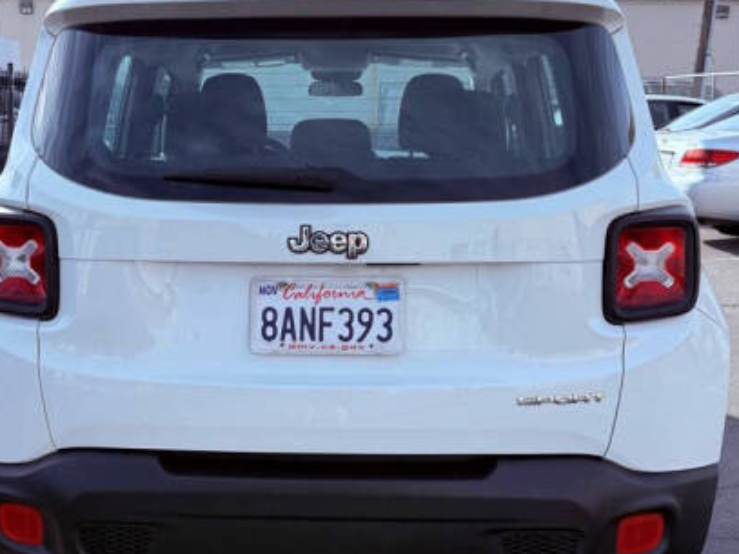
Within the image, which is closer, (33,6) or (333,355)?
(333,355)

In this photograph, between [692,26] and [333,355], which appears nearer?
[333,355]

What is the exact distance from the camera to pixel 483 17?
9.12ft

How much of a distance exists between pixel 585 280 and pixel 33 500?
1.40 metres

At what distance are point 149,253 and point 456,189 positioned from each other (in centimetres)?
72

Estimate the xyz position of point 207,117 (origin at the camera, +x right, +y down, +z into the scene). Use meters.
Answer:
(-0.39, -0.39, 2.76)

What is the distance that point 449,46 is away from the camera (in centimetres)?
278

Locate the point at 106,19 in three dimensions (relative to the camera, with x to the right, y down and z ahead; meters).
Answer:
(-0.65, -0.64, 2.79)

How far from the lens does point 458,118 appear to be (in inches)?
109

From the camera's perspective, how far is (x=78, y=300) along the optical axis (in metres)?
2.63

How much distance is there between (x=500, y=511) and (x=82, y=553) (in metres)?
0.99

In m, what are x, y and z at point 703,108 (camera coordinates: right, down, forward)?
(4.03, -2.04, 14.12)

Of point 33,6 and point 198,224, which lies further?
point 33,6

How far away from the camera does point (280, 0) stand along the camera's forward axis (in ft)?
8.94

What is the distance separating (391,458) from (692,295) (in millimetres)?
845

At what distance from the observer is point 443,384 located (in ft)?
8.52

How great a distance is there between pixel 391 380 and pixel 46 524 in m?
0.89

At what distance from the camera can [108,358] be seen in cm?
261

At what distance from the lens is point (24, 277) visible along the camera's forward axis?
2.69 metres

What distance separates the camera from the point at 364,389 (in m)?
2.59

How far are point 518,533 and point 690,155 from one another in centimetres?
934
